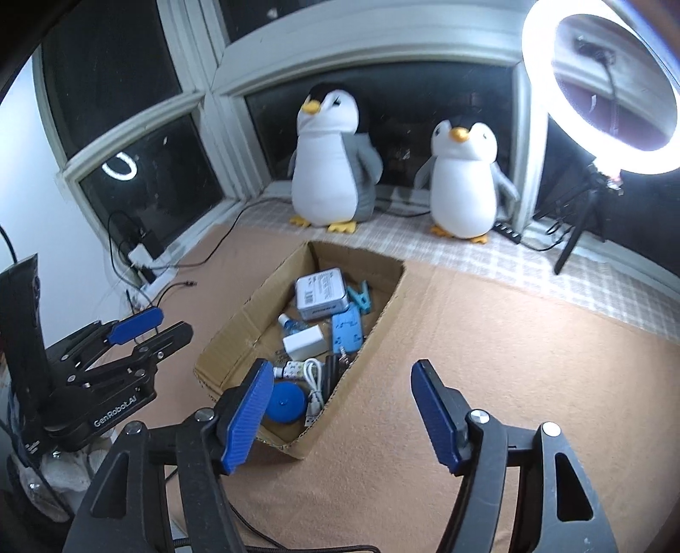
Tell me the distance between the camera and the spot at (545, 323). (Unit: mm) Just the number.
286
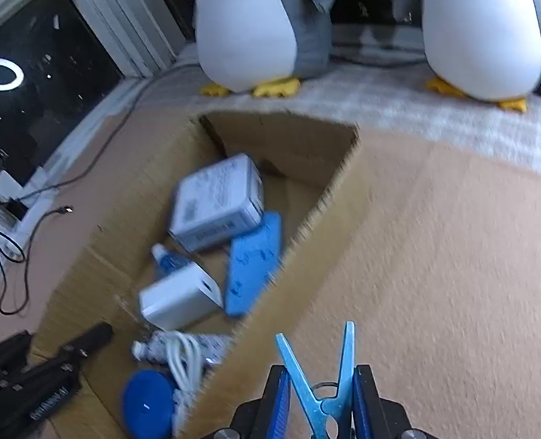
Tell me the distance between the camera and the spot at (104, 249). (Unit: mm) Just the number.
253
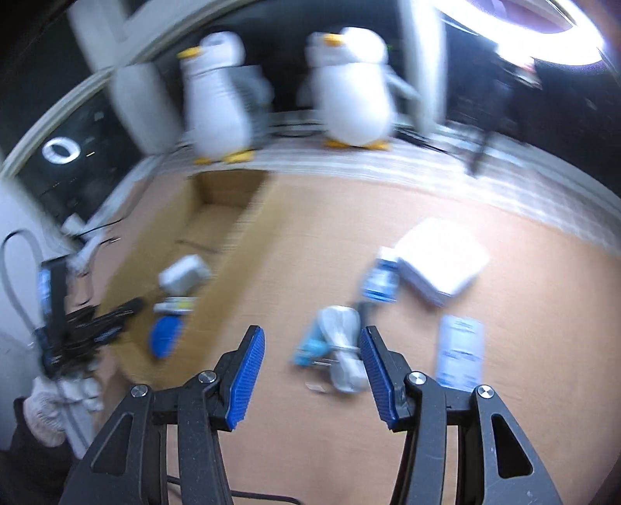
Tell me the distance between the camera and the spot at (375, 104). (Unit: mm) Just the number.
279
